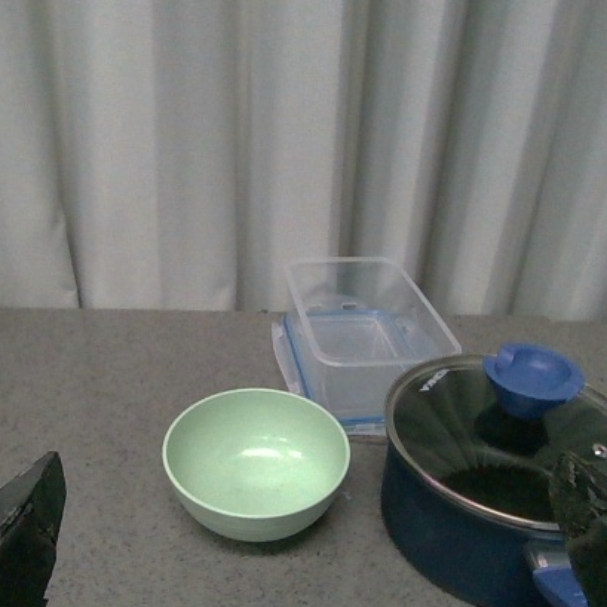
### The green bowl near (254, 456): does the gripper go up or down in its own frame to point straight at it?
Down.

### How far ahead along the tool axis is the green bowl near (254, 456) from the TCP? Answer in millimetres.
288 millimetres.

